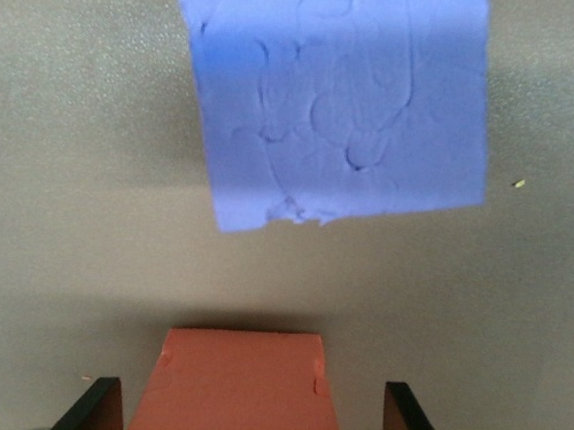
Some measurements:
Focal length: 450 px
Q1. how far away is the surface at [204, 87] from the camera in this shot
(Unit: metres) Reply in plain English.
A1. 0.09 m, roughly.

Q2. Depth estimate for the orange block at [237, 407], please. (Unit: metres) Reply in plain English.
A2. The orange block at [237, 407] sits about 0.13 m away.

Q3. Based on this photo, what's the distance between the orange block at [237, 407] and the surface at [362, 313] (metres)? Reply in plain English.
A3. My estimate is 0.06 m.

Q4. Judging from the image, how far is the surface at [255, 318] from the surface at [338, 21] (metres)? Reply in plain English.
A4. Best guess: 0.12 m.

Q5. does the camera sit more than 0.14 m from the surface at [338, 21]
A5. Nope.

